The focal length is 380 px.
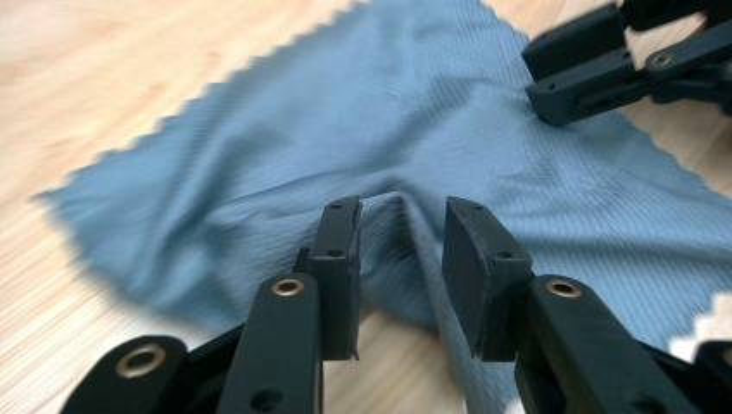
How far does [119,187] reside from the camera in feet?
0.52

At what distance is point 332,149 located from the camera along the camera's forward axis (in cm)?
16.8

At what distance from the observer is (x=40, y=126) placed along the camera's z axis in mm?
172

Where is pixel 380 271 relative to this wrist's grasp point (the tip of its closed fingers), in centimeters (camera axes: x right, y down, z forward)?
(-0.5, 1.2, 0.3)

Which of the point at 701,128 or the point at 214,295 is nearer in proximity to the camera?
the point at 214,295

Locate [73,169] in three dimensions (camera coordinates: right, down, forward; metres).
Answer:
(-0.127, -0.016, 0.161)

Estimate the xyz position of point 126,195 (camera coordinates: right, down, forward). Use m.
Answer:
(-0.100, -0.005, 0.155)

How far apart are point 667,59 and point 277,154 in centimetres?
15.6

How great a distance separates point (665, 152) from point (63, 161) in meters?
0.27

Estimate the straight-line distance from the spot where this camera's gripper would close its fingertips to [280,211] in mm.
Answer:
41

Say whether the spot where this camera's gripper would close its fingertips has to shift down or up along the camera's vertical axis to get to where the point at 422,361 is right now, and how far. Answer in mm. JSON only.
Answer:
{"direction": "down", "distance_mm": 45}

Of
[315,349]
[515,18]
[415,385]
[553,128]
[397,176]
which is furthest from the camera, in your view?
[515,18]

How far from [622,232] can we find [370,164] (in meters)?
0.10

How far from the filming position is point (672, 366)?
5.8 centimetres

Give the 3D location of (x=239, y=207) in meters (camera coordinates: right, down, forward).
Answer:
(-0.047, 0.000, 0.138)

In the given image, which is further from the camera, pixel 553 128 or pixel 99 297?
pixel 553 128

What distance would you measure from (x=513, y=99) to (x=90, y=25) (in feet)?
0.76

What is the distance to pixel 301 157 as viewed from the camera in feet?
0.54

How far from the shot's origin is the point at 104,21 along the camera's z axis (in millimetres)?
208

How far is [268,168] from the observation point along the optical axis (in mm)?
162

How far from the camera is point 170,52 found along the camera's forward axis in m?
0.20

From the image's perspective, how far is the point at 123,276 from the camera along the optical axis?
0.455 ft

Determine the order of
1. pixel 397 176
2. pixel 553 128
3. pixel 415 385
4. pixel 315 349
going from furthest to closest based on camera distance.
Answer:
pixel 553 128 > pixel 397 176 > pixel 415 385 > pixel 315 349

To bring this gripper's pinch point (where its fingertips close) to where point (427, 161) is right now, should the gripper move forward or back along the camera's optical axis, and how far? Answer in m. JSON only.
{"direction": "forward", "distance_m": 0.049}

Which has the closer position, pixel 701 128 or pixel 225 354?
pixel 225 354

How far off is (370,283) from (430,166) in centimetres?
6.4

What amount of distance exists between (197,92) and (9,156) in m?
0.08
